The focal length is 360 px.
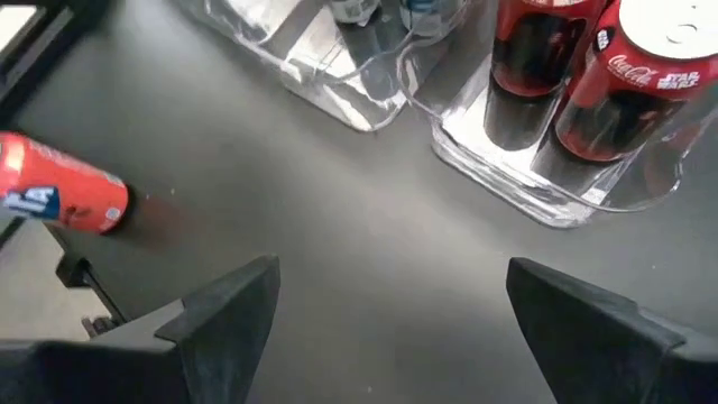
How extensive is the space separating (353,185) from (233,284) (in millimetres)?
260

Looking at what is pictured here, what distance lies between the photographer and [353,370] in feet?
0.969

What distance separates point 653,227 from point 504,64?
166mm

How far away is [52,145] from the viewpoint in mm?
462

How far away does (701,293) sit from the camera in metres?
0.250

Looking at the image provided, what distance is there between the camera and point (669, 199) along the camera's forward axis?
270mm

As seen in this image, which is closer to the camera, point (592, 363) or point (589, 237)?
point (592, 363)

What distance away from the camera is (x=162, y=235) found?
379mm

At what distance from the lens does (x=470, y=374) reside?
0.273 metres

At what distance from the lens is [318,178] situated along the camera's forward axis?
35.0cm

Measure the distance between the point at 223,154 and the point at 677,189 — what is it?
402 mm

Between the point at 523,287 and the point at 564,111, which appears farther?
the point at 564,111

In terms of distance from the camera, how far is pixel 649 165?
27.9 cm

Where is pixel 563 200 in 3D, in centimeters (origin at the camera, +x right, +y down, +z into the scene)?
(16.3, -0.3, 28.9)

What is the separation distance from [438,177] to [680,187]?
179 millimetres

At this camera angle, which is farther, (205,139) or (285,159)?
(205,139)

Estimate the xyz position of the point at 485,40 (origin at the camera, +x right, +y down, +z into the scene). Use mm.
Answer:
(119, -155, 342)

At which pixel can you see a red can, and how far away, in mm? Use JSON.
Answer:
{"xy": [62, 196], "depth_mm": 325}
